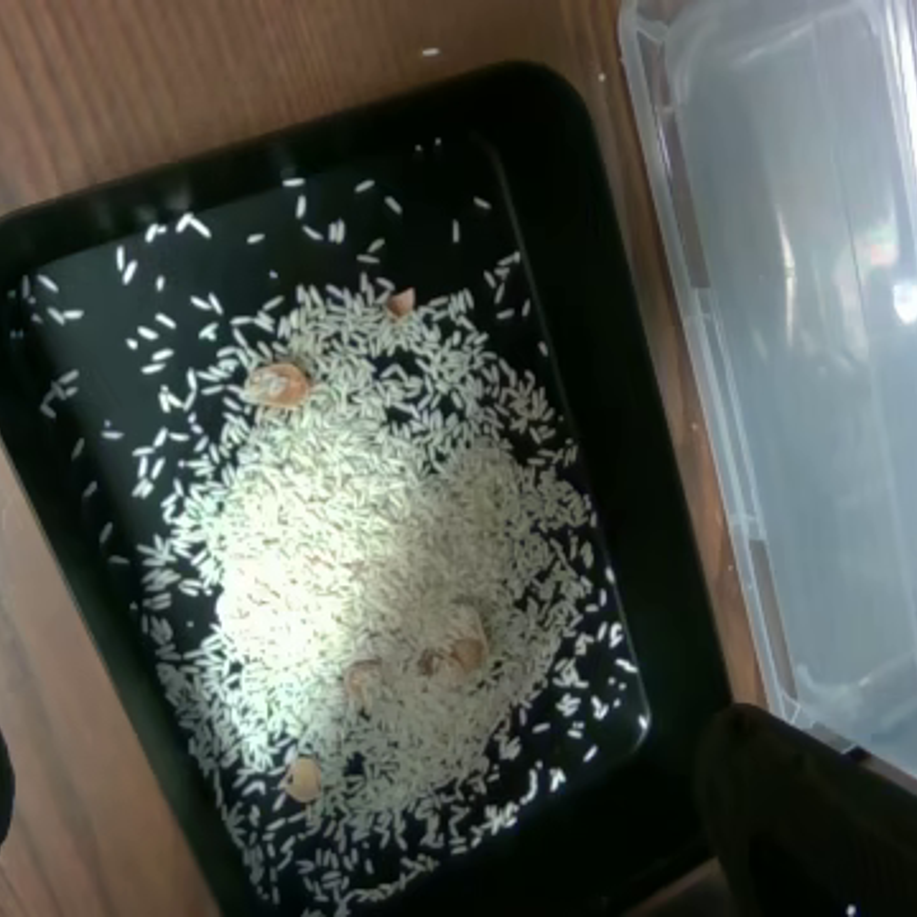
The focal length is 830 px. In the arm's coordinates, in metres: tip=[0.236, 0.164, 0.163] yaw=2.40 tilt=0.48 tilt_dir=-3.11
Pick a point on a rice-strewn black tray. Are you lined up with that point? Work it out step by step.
Rice-strewn black tray: at (485, 138)
Going straight down, the gripper lands at: (150, 496)
Gap right in the picture: about 0.111 m
Gap up in the picture: about 0.117 m
Picture right, in the arm's axes = (cos(yaw), sin(yaw)) = (cos(2.40), sin(2.40)) = (-0.737, 0.675)
Picture up, in the arm's axes = (-sin(yaw), cos(yaw)) = (-0.675, -0.737)
Move = gap right * picture right + gap up * picture up = 0.111 * (-0.737, 0.675) + 0.117 * (-0.675, -0.737) = (-0.161, -0.011) m
Target = tip + move = (0.236, 0.164) + (-0.161, -0.011) = (0.075, 0.153) m
Distance to move = sqrt((-0.161)^2 + (-0.011)^2) = 0.161 m
Lined up (within 0.02 m)? 0.161 >= 0.02, so no
